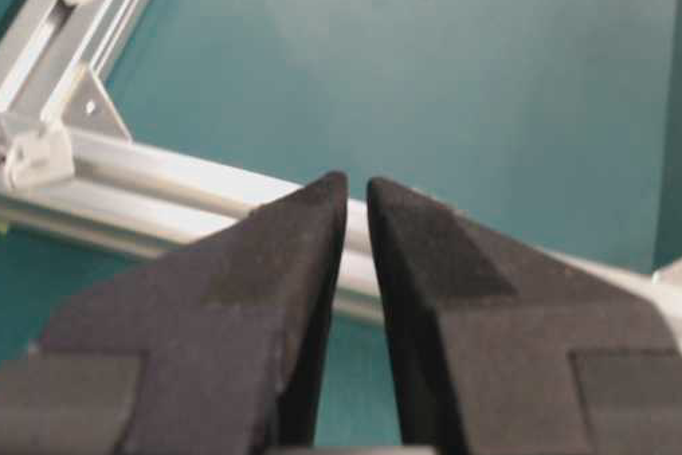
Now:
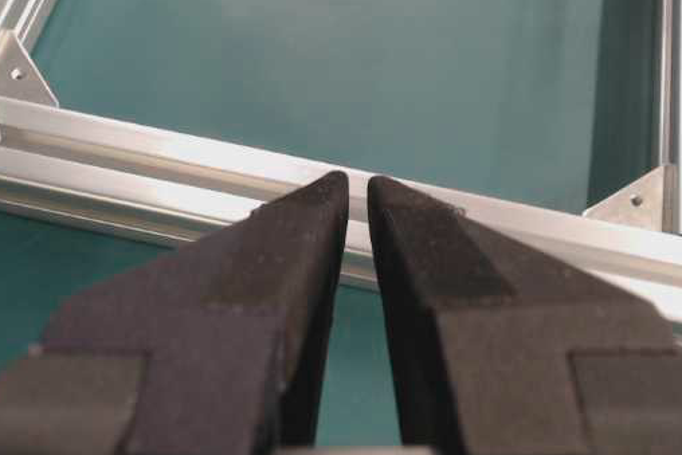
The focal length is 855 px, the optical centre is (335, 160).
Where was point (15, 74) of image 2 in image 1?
[90, 108]
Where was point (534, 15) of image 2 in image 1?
[603, 72]
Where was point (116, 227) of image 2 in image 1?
hidden
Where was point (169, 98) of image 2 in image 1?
[236, 138]
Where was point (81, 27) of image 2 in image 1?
[152, 64]
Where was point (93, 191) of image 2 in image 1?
[159, 228]
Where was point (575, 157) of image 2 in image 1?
[641, 218]
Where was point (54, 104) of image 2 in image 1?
[126, 138]
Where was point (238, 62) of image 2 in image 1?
[304, 105]
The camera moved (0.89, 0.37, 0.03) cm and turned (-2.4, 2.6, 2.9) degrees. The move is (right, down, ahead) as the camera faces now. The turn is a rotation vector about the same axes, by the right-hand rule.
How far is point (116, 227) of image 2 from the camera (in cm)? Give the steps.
Same point in image 1: hidden, so can't triangulate
Depth ≈ 28.4 cm
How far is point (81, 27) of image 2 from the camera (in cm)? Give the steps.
Same point in image 1: (152, 64)
Lens distortion: small
Without the rotation = (152, 64) rotated by (2.4, -2.6, -2.9) degrees = (104, 37)
Shift in x = 104 − 81 = 23 px
Pixels from centre = 104 − 335 = -231 px
Depth = (focal length × move right − pixels from centre × move ahead) ÷ shift = (855 × 0.89 − (-231) × 0.03) ÷ 23 = (760.95 − (-6.93)) ÷ 23 = 767.88 ÷ 23 = 33.4 cm
